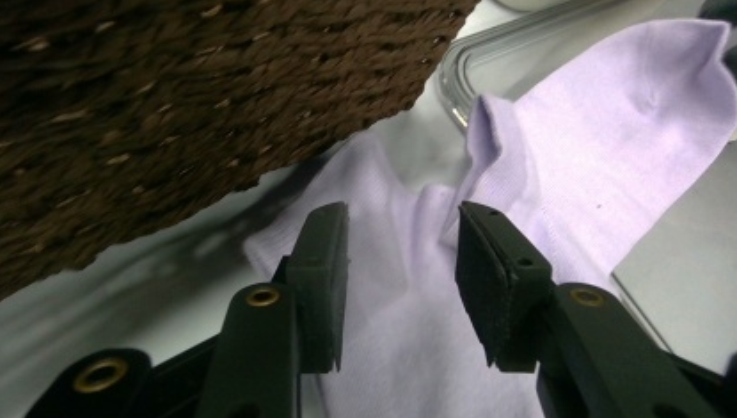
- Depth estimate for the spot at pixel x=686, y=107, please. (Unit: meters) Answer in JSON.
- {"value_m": 0.193}
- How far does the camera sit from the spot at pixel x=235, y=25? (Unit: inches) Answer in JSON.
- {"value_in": 2.9}
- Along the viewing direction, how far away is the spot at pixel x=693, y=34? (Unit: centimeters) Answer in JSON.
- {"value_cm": 18.9}
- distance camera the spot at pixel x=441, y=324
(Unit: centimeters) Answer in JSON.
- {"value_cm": 11.5}
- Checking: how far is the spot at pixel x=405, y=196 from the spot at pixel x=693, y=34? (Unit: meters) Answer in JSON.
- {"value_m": 0.172}
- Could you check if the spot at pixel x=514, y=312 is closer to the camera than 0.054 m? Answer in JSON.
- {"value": false}
